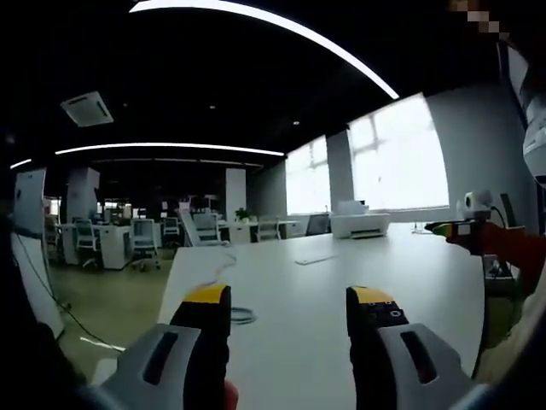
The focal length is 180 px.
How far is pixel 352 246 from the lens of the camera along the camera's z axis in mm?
882

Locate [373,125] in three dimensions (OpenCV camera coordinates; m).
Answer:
(1.613, -1.443, 2.770)

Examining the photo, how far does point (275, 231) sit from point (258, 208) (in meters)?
2.582

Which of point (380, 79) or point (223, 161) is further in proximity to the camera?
point (223, 161)

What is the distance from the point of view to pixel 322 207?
3.984 m

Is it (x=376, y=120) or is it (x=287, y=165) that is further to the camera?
(x=287, y=165)

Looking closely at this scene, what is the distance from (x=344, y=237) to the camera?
1201 mm

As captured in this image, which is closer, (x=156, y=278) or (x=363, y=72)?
(x=363, y=72)

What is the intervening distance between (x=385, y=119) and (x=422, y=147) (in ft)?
2.856

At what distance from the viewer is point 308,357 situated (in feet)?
0.530

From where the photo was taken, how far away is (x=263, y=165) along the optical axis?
5775 millimetres

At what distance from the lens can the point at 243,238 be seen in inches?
127.28

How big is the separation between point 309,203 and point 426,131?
3098mm

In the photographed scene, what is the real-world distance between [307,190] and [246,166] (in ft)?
8.262

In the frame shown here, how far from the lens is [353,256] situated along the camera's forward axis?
678 mm

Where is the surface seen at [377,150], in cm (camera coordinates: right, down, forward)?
(162.1, -95.0, 274.8)

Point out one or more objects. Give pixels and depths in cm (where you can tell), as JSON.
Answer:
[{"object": "bright window", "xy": [395, 162]}, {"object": "white table", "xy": [340, 272], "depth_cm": 50.2}]

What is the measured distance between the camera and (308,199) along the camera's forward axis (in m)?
4.391
